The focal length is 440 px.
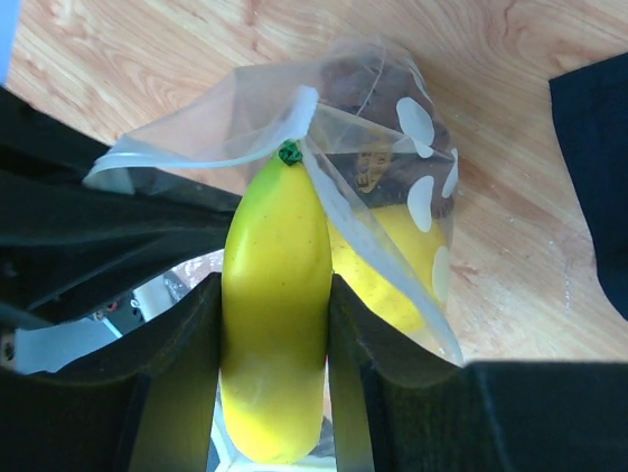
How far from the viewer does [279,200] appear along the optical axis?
0.113 meters

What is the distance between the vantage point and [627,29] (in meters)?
0.266

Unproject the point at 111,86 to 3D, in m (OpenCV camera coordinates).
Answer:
(-0.226, -0.166, 0.471)

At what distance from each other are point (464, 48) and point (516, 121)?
63mm

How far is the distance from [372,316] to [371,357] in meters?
0.026

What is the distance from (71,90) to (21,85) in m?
0.103

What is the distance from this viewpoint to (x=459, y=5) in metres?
0.302

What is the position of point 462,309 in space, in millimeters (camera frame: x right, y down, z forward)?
(116, 58, 347)

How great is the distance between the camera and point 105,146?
0.129 meters

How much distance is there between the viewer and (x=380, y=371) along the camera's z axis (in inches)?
2.67

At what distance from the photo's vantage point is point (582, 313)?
1.015 ft

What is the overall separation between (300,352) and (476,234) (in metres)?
0.244

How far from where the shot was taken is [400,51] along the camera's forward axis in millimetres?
324

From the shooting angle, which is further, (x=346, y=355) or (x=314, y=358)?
(x=314, y=358)

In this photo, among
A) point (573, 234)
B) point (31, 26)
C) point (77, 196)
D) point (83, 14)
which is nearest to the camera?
point (77, 196)

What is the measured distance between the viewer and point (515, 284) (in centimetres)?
32.5

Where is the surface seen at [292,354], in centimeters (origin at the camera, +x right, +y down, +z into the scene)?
(-0.6, 3.3, 12.3)

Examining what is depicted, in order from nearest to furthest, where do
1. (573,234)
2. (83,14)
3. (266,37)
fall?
(573,234), (266,37), (83,14)

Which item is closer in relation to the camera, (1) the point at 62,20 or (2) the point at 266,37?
(2) the point at 266,37

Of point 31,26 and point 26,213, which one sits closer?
point 26,213

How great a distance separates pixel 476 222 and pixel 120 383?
312mm

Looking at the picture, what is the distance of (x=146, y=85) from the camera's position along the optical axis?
1.467 feet
